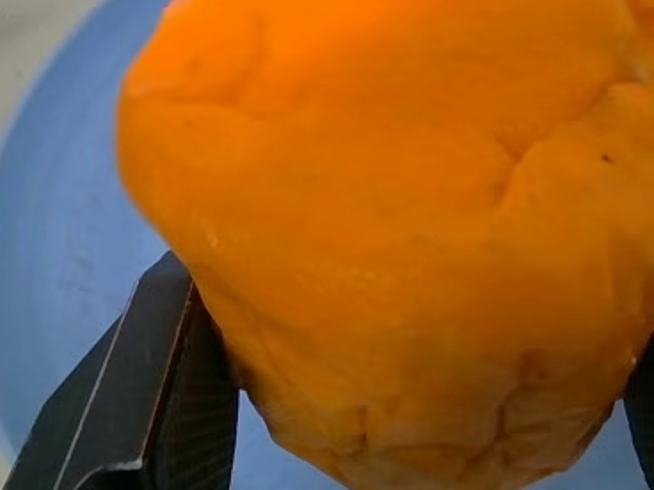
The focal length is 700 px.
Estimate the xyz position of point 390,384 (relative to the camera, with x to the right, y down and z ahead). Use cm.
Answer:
(0.5, 1.2, 6.1)

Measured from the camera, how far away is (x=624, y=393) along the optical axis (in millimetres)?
88

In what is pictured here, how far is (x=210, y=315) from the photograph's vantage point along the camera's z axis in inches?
3.05

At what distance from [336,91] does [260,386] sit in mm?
32

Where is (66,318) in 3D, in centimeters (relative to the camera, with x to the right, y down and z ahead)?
(-6.0, 1.7, 16.1)

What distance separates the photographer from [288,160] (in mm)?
61

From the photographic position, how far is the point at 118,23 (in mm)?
199

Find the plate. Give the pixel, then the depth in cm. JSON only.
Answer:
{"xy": [39, 260], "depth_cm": 16.9}

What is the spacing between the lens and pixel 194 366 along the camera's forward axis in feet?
0.235

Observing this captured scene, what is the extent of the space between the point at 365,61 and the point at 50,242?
0.428ft

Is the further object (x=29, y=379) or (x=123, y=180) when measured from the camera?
(x=29, y=379)

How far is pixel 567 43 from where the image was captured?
6.5 cm

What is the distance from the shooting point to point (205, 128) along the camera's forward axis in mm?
63

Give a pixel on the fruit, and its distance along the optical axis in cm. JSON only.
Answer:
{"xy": [439, 169], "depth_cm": 6.0}

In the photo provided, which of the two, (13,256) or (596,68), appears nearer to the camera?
(596,68)

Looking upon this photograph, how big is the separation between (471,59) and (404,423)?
0.112 feet

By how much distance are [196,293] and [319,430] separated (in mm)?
20

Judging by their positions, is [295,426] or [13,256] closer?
[295,426]

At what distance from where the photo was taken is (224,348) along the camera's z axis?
7.7 centimetres
